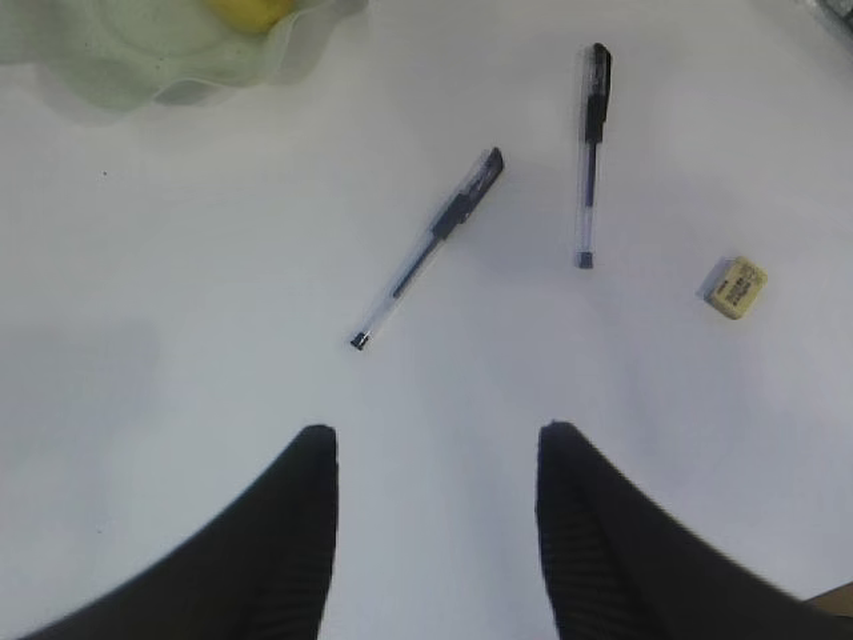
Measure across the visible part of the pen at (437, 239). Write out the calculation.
Real span ≈ 15.0 cm
Opposite edges: (358, 350), (500, 152)
Span in the image = √((500 - 358)² + (350 - 152)²) = 244 px
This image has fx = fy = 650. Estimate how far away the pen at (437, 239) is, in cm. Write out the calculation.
Distance from the camera = focal length × real span / span in the image = 650 × 15.0 / 244 = 40.0 cm
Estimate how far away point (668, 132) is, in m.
0.426
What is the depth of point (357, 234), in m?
0.393
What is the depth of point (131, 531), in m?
0.347
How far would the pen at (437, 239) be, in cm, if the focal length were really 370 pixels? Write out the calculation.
Distance from the camera = focal length × real span / span in the image = 370 × 15.0 / 244 = 22.7 cm
